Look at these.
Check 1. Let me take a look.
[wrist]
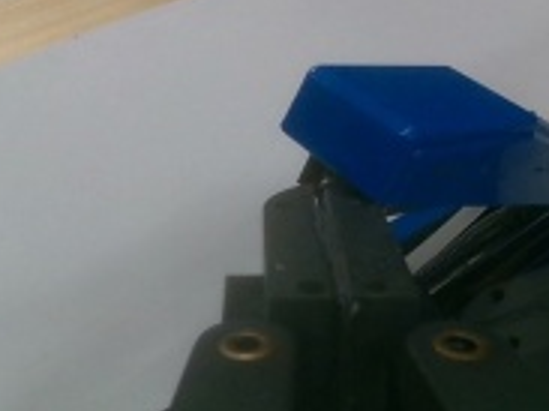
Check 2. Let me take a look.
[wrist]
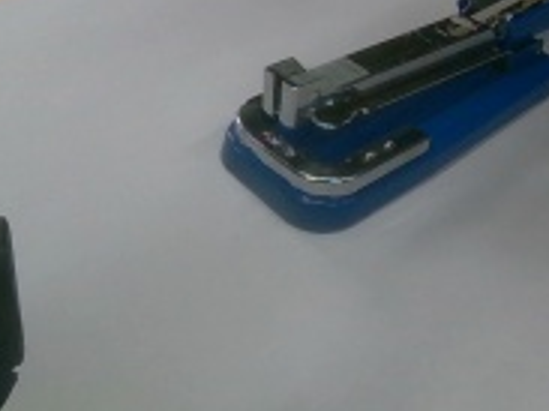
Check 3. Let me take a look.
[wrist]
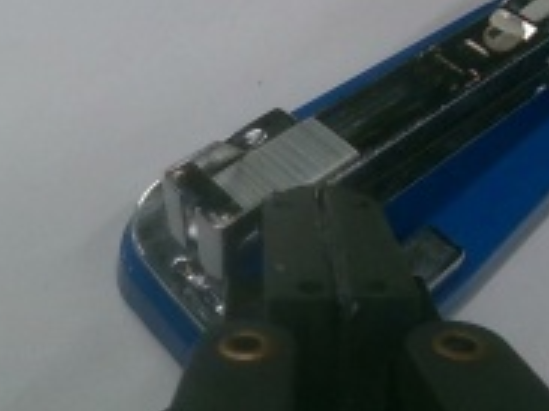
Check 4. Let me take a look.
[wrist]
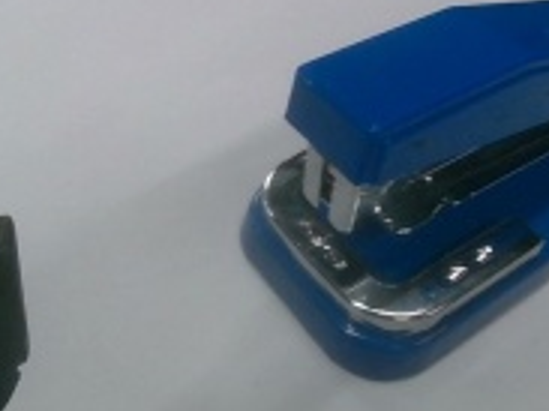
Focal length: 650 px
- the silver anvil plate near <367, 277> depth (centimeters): 13.7
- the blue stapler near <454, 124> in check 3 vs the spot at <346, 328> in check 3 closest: spot at <346, 328> in check 3
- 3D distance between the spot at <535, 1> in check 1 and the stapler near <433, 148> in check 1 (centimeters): 26.3
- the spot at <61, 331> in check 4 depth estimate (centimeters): 14.5
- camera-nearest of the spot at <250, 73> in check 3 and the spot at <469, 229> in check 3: spot at <469, 229> in check 3
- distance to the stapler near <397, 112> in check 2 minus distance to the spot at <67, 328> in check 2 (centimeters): 4.3
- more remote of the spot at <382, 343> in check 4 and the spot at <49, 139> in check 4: spot at <49, 139> in check 4
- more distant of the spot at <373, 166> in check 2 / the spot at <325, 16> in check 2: spot at <325, 16> in check 2
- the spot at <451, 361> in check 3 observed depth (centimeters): 6.8
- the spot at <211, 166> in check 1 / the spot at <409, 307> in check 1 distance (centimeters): 15.9
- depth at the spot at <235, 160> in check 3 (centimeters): 10.0
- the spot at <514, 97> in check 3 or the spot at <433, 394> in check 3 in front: spot at <433, 394> in check 3
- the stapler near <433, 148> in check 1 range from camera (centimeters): 8.8
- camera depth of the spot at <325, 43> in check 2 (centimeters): 28.4
